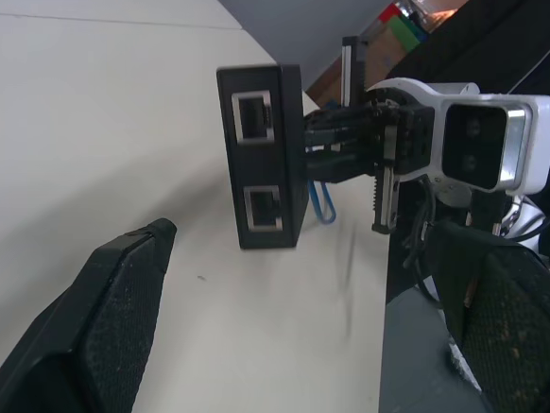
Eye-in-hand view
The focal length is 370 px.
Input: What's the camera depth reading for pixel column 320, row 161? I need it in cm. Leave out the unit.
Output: 17.5
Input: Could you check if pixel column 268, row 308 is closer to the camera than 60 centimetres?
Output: Yep
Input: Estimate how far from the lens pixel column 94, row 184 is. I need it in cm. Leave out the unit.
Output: 21.2
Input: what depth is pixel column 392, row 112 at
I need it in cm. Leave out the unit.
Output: 17.9
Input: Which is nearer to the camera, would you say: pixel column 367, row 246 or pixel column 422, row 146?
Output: pixel column 422, row 146
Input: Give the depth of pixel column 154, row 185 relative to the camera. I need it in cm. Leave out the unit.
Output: 24.5
